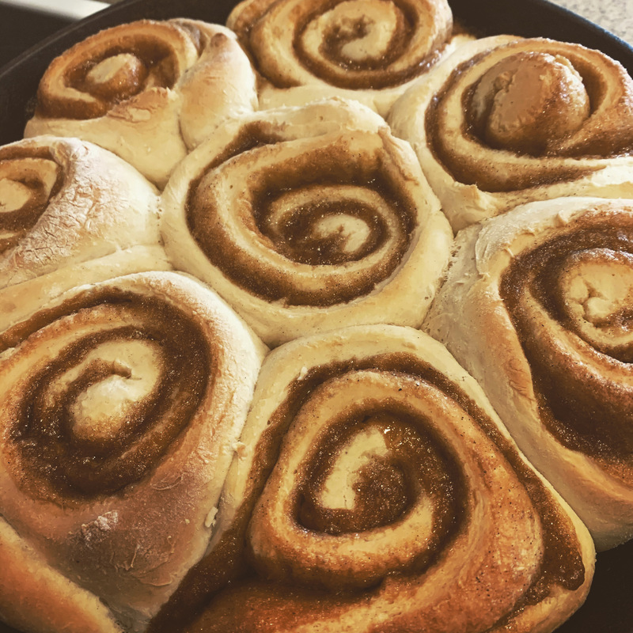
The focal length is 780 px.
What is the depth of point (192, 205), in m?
0.235
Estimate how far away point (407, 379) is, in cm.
20.0
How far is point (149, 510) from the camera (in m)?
0.191
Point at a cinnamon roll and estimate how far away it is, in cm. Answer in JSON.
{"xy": [307, 221], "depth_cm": 23.4}
